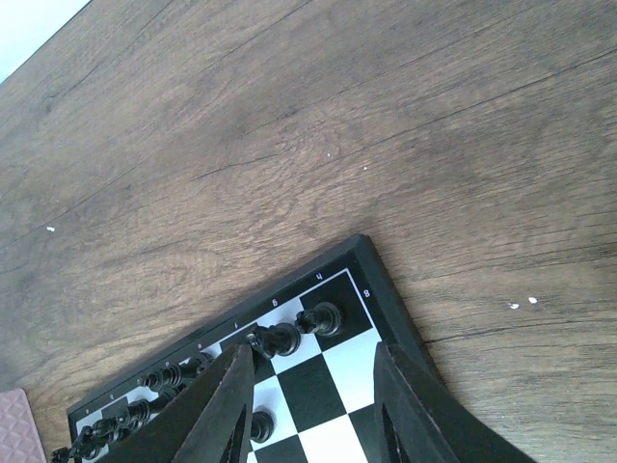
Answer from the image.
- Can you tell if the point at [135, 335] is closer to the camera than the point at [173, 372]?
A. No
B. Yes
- A
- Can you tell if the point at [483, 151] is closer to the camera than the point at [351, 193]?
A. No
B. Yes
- B
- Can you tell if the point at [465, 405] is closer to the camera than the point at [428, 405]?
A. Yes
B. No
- B
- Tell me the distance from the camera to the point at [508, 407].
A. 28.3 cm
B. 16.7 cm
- B
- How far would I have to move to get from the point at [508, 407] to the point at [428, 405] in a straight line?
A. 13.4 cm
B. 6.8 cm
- A
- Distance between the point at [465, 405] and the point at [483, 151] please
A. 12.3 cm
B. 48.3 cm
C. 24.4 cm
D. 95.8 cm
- A
